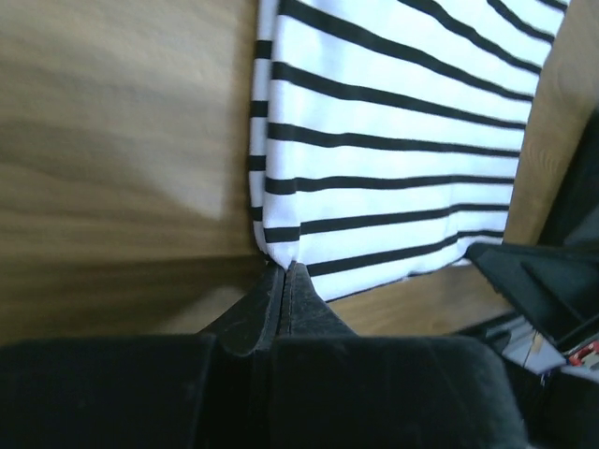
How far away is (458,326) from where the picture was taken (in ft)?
1.197

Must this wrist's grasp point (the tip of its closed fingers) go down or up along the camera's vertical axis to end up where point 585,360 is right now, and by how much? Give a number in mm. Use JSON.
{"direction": "down", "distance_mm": 72}

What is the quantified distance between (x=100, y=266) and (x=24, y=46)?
2.36 inches

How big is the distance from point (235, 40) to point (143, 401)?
11.2cm

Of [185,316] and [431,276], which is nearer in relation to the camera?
[185,316]

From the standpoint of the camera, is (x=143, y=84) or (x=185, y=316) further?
(x=185, y=316)

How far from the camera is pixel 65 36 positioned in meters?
0.086

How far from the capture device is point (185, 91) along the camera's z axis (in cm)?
11.0

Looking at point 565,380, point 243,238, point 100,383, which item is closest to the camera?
point 100,383

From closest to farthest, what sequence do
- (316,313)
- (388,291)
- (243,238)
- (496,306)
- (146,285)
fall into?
1. (316,313)
2. (146,285)
3. (243,238)
4. (388,291)
5. (496,306)

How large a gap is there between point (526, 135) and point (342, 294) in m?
0.250

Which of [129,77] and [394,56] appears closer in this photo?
[129,77]

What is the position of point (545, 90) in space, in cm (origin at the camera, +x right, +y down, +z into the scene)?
(21.1, -12.1, 31.4)

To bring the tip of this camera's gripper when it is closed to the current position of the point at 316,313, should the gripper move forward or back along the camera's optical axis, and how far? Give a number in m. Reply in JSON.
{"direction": "back", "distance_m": 0.059}

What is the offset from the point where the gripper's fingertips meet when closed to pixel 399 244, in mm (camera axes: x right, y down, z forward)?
(61, -8, 57)

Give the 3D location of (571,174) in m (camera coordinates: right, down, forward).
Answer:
(0.329, -0.068, 0.443)

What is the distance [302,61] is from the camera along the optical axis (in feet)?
0.418

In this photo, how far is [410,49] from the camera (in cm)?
16.3

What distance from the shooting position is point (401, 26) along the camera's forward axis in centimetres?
15.4

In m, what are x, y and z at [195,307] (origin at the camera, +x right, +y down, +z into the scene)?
(-0.041, 0.030, 0.140)

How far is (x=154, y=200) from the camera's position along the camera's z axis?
11.5 cm

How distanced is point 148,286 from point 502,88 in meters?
0.241

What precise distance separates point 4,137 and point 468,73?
211 millimetres

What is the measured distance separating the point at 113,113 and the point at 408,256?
169 mm

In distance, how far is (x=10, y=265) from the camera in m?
0.095

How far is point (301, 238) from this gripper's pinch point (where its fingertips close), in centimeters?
1.6

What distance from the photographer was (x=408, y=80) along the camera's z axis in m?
0.171
